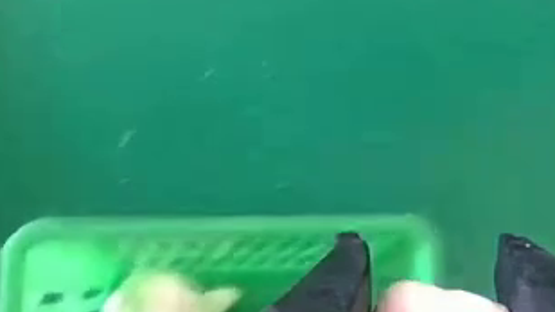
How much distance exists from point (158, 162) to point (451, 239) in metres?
0.119

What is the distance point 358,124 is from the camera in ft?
0.779

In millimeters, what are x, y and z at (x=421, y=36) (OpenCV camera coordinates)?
(62, -52, 246)

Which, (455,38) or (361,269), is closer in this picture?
(361,269)

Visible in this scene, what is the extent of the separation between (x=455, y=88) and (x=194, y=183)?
0.375 ft

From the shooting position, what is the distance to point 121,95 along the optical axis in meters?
0.237

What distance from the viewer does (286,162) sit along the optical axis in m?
0.234

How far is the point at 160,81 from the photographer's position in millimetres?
238

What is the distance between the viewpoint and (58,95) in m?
0.236

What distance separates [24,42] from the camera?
0.240 metres

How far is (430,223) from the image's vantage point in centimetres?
23.0

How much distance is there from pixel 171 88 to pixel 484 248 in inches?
5.53

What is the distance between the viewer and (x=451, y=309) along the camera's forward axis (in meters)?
0.087

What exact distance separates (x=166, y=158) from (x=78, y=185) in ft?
0.106

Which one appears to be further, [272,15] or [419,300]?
[272,15]

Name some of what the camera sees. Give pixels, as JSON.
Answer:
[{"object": "green basket", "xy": [45, 307]}]

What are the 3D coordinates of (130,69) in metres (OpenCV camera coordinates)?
(-0.055, -0.034, 0.239)
